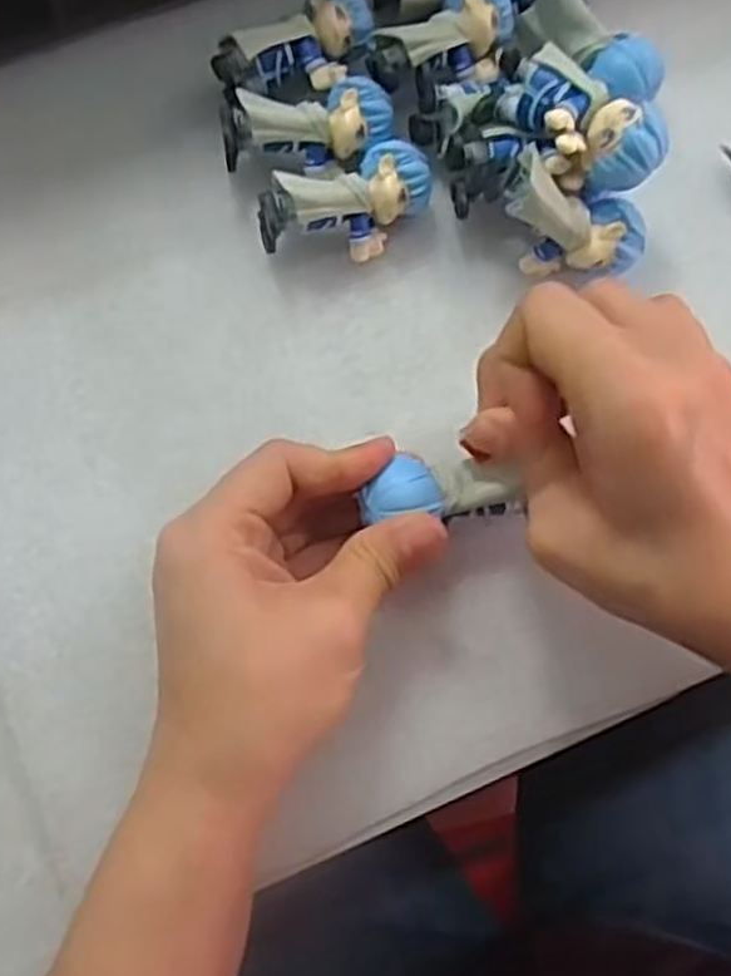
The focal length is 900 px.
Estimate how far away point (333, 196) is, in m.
0.306
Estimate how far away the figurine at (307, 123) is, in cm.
32.9
